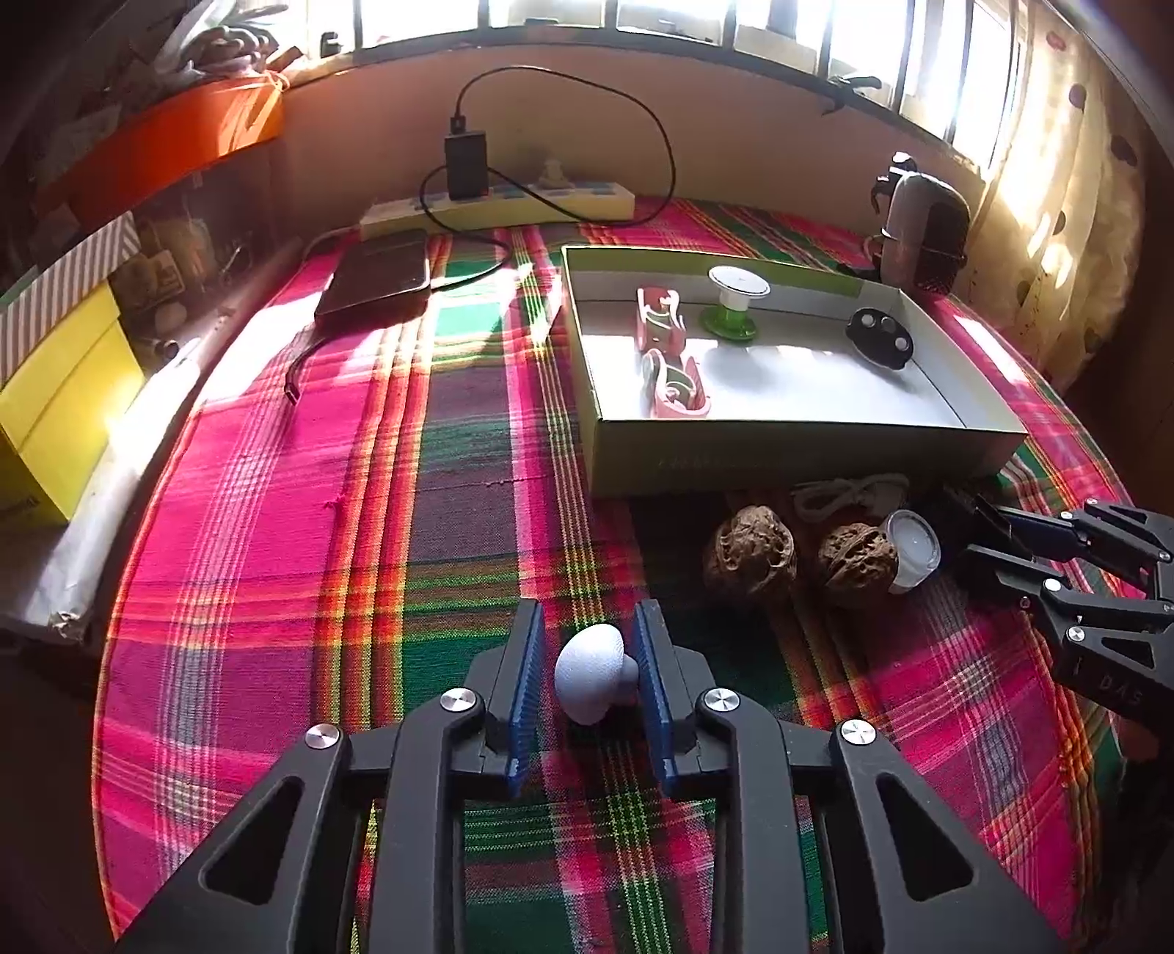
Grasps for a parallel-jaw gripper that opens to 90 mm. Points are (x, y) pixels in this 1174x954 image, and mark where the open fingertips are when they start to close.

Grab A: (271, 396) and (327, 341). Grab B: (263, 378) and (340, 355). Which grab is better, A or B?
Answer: B

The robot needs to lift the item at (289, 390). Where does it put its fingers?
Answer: [[275, 381], [318, 368]]

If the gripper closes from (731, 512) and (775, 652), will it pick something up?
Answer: Yes

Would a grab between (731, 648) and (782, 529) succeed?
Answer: Yes

